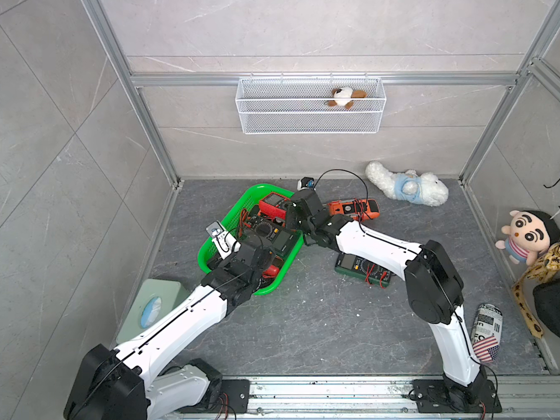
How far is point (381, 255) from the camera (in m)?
0.595
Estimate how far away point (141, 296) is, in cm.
82.4
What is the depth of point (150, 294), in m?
0.823
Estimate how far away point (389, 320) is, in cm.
87.3
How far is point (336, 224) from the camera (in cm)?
69.4
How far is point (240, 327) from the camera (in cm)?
86.3
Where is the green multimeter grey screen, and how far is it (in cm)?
(274, 236), 95.7 cm
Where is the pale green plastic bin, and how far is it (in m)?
(156, 298), 0.839 m
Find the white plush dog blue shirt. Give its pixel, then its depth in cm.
(396, 185), 109.7 cm
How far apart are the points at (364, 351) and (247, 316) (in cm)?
34.0
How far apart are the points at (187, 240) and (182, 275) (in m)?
0.133
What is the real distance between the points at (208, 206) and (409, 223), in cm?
73.8
